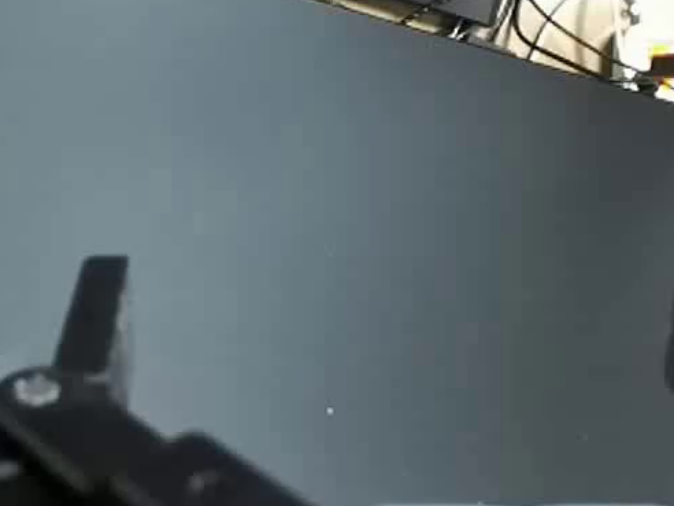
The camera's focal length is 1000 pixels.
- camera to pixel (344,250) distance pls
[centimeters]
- It's 53.7 centimeters away.
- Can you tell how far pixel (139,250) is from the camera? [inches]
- The camera is 20.4 inches from pixel (139,250).
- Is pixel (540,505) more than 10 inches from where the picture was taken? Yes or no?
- yes
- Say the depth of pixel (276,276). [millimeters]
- That's 533 millimeters.
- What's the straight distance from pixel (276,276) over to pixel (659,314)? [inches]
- About 8.3 inches.
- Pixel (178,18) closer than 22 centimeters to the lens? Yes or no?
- no
